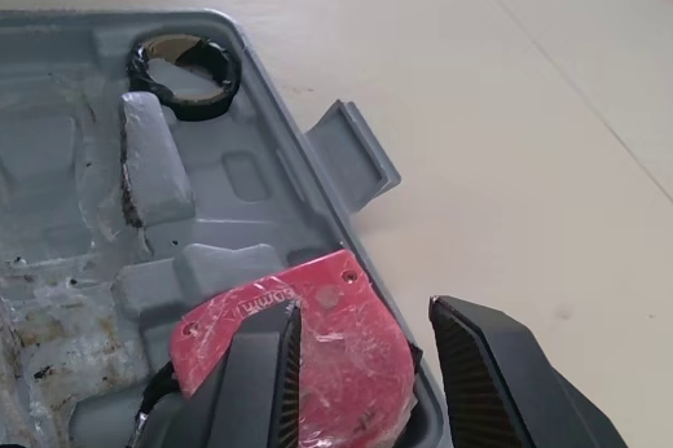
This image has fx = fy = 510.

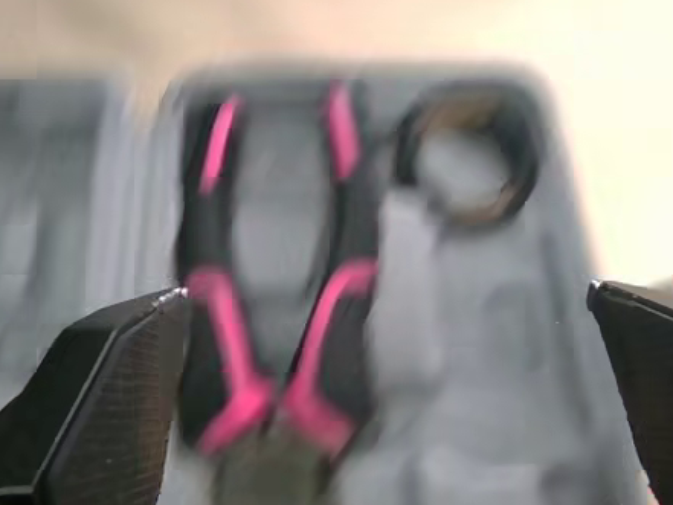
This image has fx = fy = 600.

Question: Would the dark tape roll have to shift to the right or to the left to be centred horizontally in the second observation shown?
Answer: left

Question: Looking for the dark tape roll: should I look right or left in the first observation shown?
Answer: left

